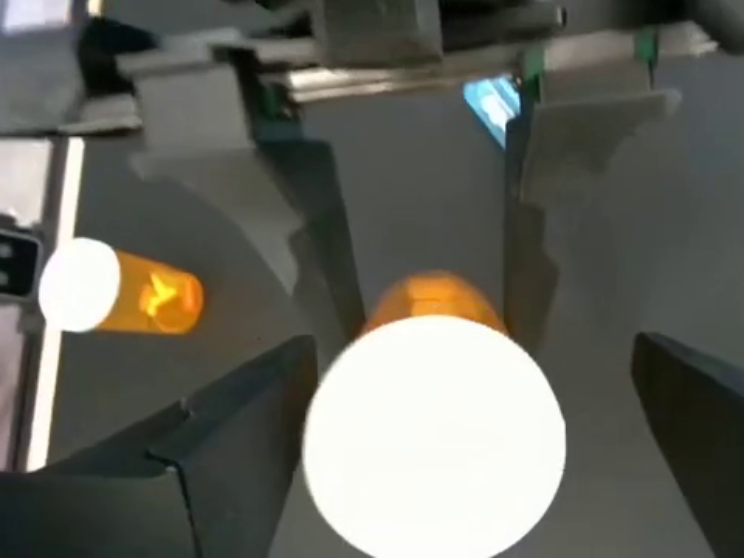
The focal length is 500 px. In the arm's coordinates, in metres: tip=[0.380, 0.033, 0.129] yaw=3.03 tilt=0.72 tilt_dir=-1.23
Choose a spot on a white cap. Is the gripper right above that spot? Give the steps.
White cap: at (434, 434)
Going straight down, the gripper lands at: (487, 358)
Error right in the image ≈ -0.002 m
Error up in the image ≈ -0.015 m
Image right, in the arm's axes = (cos(yaw), sin(yaw)) = (cos(3.03), sin(3.03)) = (-0.994, 0.111)
Image up, in the arm's axes = (-sin(yaw), cos(yaw)) = (-0.111, -0.994)
Move = error right × image right + error up × image up = -0.002 × (-0.994, 0.111) + (-0.015) × (-0.111, -0.994) = (0.004, 0.015) m
Target = tip + move = (0.380, 0.033) + (0.004, 0.015) = (0.384, 0.048) m
Length of the move = √(0.004² + 0.015²) = 0.016 m
Lined up (within 0.02 m)? 0.016 < 0.02, so yes
